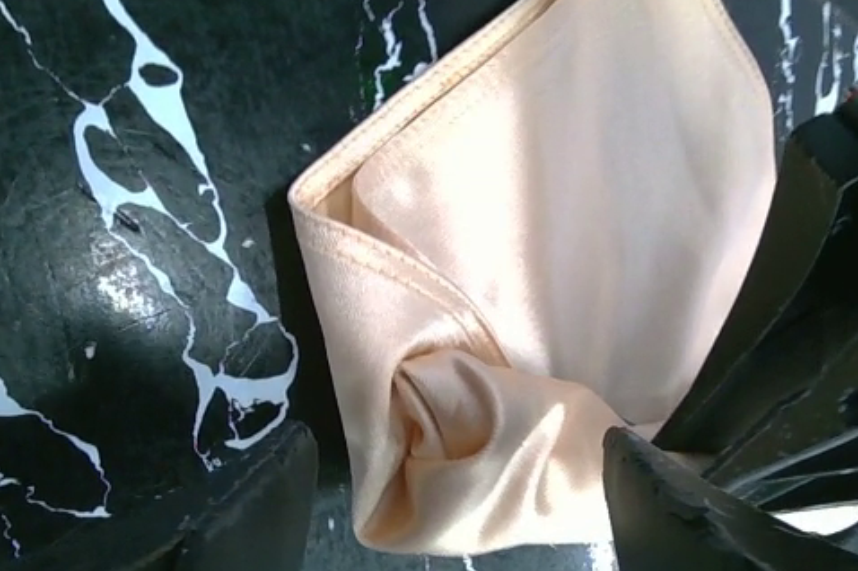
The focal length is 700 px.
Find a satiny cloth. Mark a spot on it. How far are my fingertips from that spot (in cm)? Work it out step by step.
Where the fingertips would meet: pixel (463, 444), depth ≈ 14.9 cm
Satiny cloth: pixel (528, 239), depth ≈ 20.8 cm
Ahead = object depth - fingertip depth = 20.8 - 14.9 = 5.9 cm
Right of the fingertips ≈ 1.8 cm
Down from the fingertips ≈ -5.3 cm
Distance = √(ahead² + right² + down²) = √(5.9² + 1.8² + (-5.3)²) = 8.1 cm
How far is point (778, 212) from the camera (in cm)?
16.7
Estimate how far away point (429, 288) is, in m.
0.175
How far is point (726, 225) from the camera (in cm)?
26.5
